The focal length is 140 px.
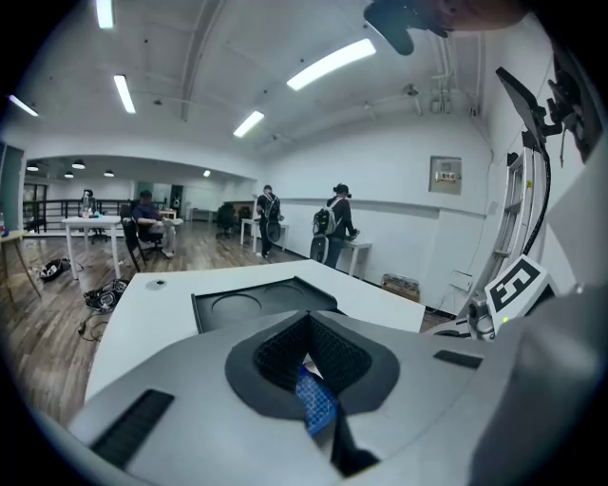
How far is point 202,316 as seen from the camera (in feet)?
0.560

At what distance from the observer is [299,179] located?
3.360 m

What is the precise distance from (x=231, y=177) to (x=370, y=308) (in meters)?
5.991

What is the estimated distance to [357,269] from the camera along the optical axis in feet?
8.189

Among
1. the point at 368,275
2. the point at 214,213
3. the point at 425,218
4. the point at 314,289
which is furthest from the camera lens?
the point at 214,213

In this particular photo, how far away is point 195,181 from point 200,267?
3.955 m

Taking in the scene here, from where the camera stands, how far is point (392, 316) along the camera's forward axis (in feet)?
1.147

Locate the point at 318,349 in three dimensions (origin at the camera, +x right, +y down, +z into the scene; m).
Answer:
(0.009, 0.072, 0.082)

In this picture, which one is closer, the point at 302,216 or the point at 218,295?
the point at 218,295

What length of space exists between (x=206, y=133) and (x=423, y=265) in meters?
5.588

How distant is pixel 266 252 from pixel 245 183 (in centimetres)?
335.2

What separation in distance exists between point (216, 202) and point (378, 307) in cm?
604.4

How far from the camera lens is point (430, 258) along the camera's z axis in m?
1.680

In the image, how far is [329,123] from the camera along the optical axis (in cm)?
258.4

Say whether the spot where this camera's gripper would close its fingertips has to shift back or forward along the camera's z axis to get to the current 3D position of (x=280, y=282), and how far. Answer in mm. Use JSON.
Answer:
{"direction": "forward", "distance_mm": 227}

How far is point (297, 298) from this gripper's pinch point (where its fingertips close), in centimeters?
18.4

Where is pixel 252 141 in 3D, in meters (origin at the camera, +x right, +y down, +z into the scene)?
(-1.585, -2.962, 3.621)

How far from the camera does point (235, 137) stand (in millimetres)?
3406

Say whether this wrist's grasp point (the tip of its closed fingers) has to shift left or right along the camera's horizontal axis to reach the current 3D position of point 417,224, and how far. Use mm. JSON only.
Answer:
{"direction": "right", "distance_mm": 1645}

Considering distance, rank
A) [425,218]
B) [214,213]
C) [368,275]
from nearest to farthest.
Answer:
[425,218] < [368,275] < [214,213]

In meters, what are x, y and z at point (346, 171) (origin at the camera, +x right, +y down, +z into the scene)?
(0.776, -1.344, 2.536)

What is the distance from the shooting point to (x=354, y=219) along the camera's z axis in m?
2.507

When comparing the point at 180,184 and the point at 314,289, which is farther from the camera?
the point at 180,184

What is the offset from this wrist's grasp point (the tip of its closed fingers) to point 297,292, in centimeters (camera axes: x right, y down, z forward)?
(-2.5, 5.9, 19.3)

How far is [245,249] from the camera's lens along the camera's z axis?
339.0 cm

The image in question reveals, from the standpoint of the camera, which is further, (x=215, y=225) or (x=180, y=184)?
(x=215, y=225)

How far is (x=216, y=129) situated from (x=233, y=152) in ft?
2.703
